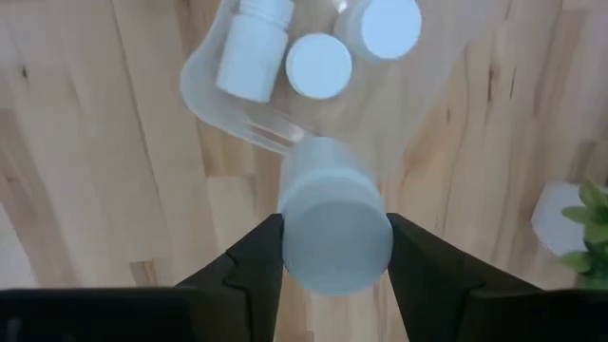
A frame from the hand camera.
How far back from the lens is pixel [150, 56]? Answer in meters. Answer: 0.236 m.
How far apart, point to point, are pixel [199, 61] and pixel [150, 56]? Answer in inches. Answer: 1.5 in.
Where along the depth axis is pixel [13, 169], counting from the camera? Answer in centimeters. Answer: 25.7 cm.
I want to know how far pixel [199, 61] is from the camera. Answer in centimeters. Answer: 24.0 cm.
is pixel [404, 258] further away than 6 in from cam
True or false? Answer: False.
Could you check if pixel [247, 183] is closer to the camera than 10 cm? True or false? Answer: False.
